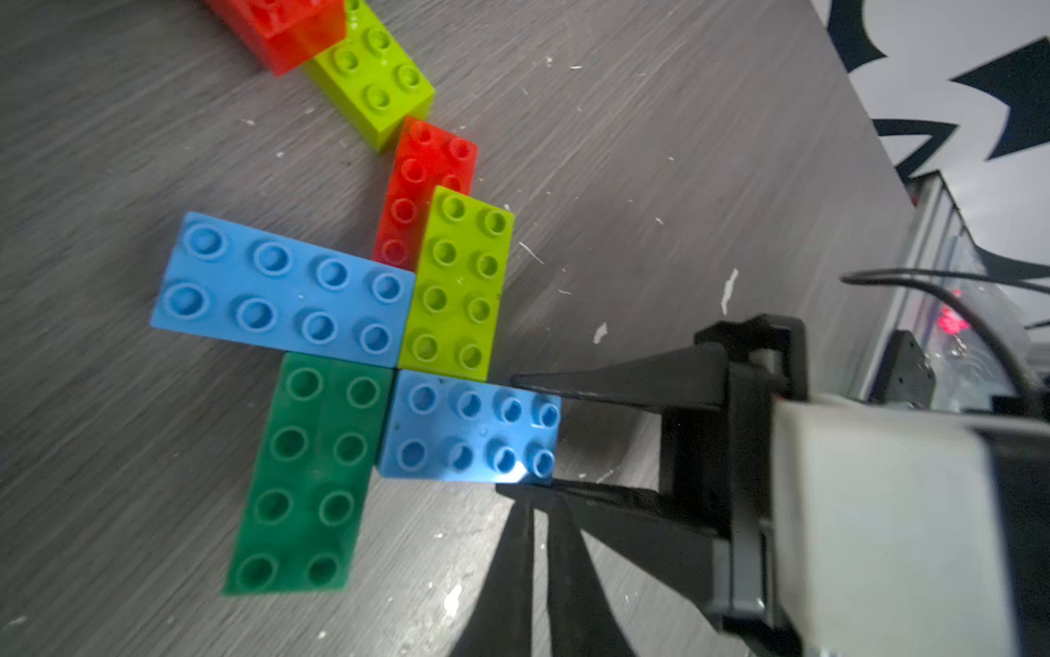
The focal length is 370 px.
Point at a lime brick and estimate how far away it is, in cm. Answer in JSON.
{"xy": [450, 332], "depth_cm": 13.1}
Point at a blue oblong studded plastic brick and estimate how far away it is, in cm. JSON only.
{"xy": [260, 288], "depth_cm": 10.7}
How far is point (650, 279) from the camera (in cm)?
22.7
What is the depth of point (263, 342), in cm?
10.7
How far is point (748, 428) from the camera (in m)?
0.118
